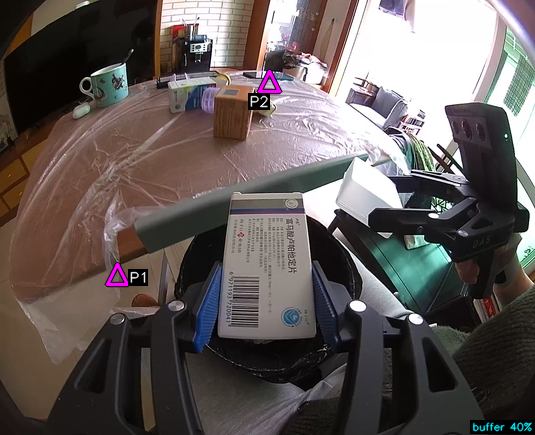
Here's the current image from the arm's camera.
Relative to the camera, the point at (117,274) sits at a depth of 14 centimetres.
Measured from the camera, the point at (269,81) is 44 centimetres away.
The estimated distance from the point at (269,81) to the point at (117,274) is 52 centimetres.
